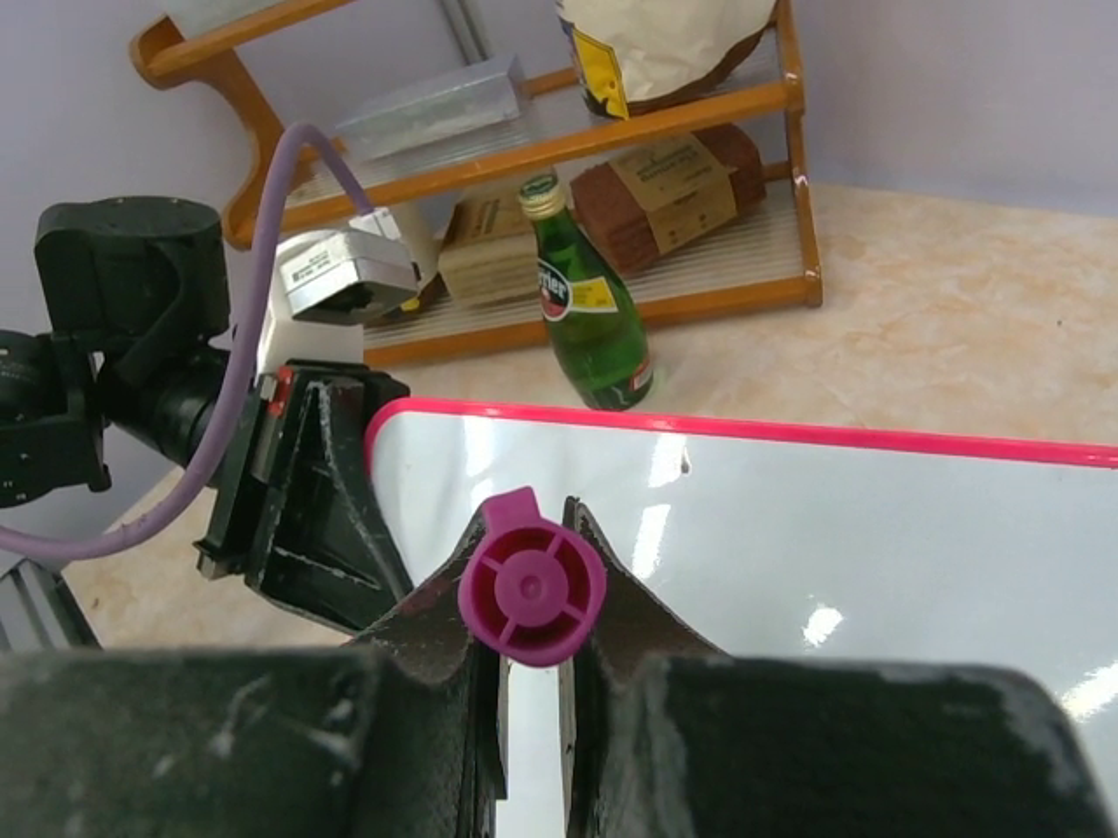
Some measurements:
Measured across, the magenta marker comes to 1.6 centimetres.
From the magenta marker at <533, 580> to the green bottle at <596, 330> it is 40.6 centimetres.
